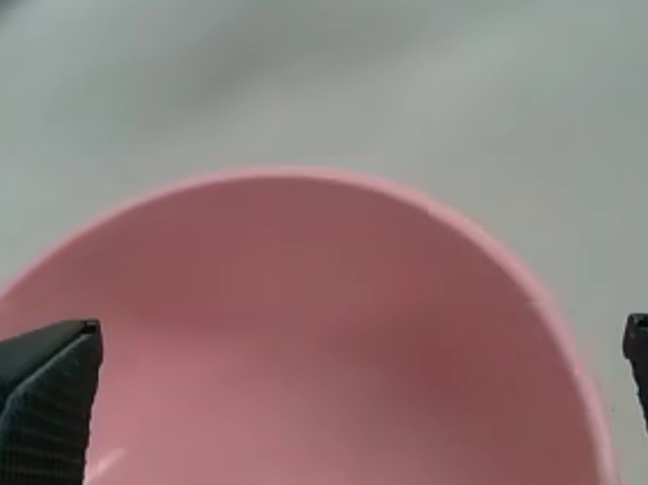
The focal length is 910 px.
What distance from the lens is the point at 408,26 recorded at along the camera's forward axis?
10.94 inches

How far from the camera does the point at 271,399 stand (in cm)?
19.8

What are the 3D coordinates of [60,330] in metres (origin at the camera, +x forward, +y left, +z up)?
(0.098, 0.029, -0.010)

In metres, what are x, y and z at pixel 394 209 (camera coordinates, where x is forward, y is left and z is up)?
(0.167, -0.013, 0.006)

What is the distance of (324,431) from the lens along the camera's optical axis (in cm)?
19.4

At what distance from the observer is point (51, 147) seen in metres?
0.292

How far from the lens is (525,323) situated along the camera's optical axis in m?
0.147

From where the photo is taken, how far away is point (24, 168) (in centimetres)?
28.9

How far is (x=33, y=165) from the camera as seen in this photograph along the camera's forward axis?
289 mm

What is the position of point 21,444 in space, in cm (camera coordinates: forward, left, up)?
(7.3, 2.5, -1.7)

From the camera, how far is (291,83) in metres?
0.278

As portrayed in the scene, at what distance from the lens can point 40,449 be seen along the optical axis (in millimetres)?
78
